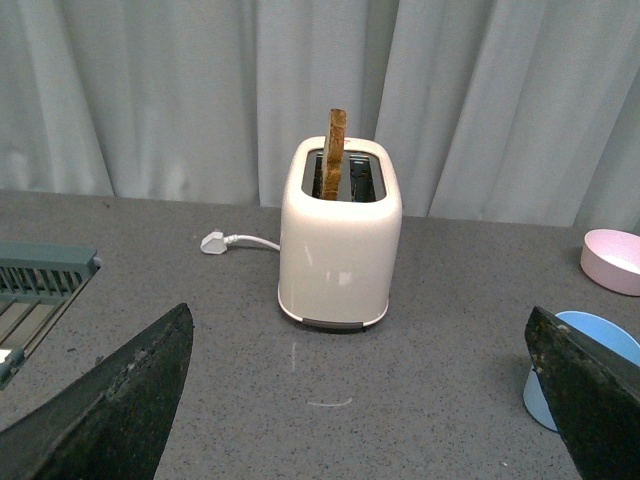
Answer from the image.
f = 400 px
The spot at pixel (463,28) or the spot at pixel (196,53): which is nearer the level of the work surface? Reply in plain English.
It's the spot at pixel (196,53).
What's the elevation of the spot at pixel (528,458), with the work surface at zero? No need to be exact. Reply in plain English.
Its height is 0 centimetres.
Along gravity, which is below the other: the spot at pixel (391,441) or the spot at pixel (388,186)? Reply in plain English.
The spot at pixel (391,441) is lower.
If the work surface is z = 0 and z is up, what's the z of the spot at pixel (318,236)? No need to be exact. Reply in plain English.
Its height is 14 centimetres.
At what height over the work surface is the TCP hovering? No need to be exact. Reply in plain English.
I'd estimate 28 centimetres.
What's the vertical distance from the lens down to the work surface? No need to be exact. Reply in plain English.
The camera is at 35 centimetres.
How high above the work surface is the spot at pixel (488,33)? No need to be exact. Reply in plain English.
Its height is 31 centimetres.
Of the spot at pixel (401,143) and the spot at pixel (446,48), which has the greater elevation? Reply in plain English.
The spot at pixel (446,48) is higher.
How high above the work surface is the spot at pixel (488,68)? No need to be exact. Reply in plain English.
It's 26 centimetres up.
